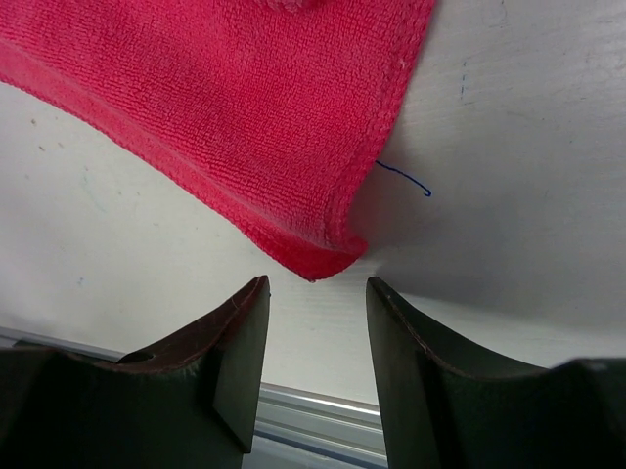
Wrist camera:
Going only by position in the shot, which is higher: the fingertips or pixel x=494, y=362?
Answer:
The fingertips
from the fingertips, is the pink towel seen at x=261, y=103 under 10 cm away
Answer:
Yes
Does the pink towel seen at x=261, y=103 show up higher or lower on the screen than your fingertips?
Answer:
Higher
